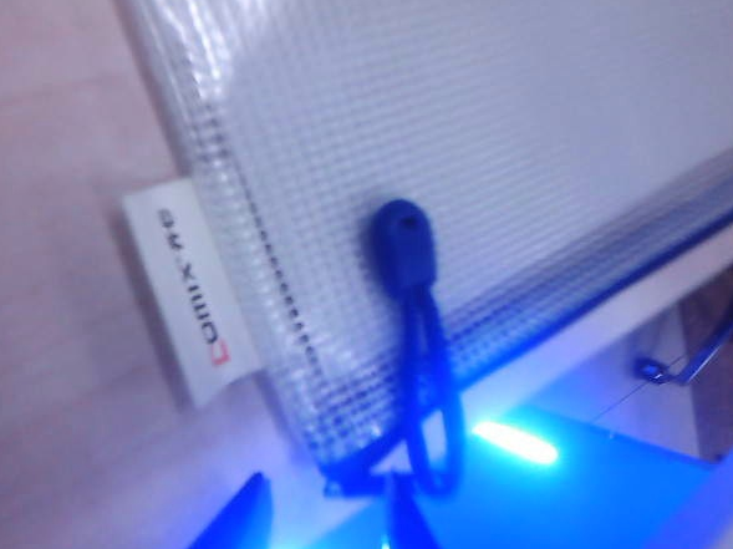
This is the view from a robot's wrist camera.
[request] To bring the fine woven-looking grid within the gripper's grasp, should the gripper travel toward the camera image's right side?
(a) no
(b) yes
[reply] b
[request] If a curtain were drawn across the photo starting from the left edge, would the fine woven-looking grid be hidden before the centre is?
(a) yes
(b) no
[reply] b
